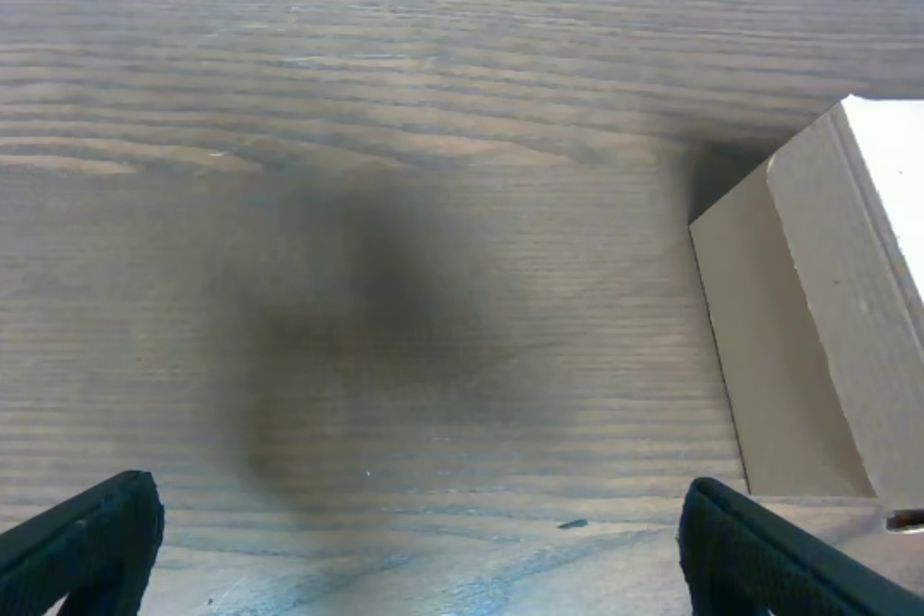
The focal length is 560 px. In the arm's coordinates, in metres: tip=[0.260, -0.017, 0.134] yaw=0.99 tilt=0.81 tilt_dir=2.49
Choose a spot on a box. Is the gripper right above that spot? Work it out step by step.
Box: at (827, 240)
Going straight down, the gripper lands at: (382, 509)
Offset right in the image ≈ 0.153 m
Offset up in the image ≈ 0.092 m
Image right, in the arm's axes = (cos(yaw), sin(yaw)) = (cos(0.99), sin(0.99)) = (0.549, 0.836)
Image up, in the arm's axes = (-sin(yaw), cos(yaw)) = (-0.836, 0.549)
Move = offset right * image right + offset up * image up = 0.153 * (0.549, 0.836) + 0.092 * (-0.836, 0.549) = (0.007, 0.178) m
Goal = tip + move = (0.260, -0.017) + (0.007, 0.178) = (0.267, 0.161) m
Length of the move = sqrt(0.007^2 + 0.178^2) = 0.178 m
Lined up (within 0.02 m)? 0.178 >= 0.02, so no
